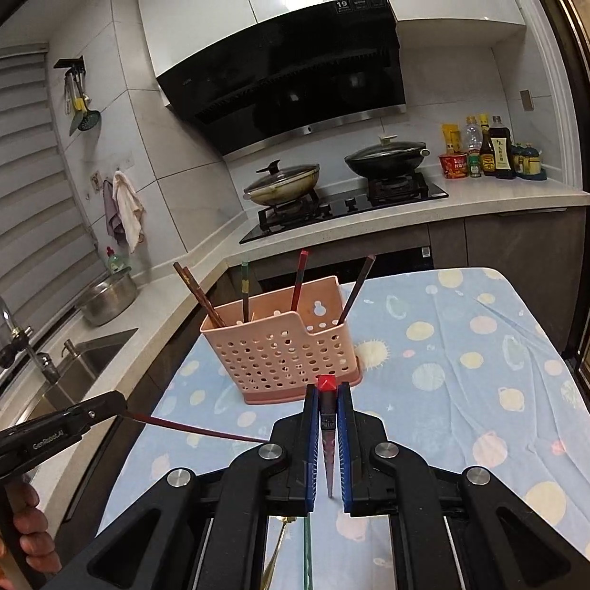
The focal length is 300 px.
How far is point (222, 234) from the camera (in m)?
1.193
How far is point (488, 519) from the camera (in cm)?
4.6
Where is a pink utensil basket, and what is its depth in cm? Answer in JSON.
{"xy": [273, 356], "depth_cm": 37.5}
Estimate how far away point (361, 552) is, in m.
0.221
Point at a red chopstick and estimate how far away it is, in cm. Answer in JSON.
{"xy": [302, 261], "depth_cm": 29.8}
